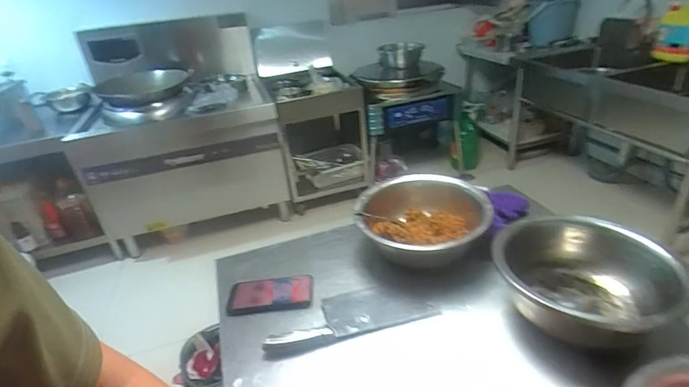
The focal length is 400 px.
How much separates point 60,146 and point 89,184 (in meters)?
0.260

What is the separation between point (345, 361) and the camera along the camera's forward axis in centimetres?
69.3

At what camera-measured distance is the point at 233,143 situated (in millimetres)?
2211

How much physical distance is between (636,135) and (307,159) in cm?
176.9

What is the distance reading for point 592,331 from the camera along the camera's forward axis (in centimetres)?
60.8

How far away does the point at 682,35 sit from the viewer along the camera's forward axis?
6.639 feet

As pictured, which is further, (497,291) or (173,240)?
(173,240)

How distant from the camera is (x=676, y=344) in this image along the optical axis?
555mm

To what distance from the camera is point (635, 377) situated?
487 mm

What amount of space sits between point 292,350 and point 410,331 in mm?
209

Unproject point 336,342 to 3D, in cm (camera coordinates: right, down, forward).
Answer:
(-1.4, 25.8, 69.7)

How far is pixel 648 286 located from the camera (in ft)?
2.143

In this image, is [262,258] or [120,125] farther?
[120,125]

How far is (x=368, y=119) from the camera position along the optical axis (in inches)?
96.02

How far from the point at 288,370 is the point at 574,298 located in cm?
51.2

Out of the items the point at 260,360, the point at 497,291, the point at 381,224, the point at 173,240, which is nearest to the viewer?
the point at 260,360

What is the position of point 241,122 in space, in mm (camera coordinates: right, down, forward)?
(-560, -389, 2186)

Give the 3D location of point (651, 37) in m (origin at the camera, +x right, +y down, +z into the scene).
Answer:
(1.636, -0.833, 2.136)

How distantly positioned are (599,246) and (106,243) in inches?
95.90

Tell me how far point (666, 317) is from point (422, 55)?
247.4cm

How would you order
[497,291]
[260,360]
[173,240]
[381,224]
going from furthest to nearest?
[173,240], [381,224], [497,291], [260,360]

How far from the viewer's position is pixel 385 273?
0.844m
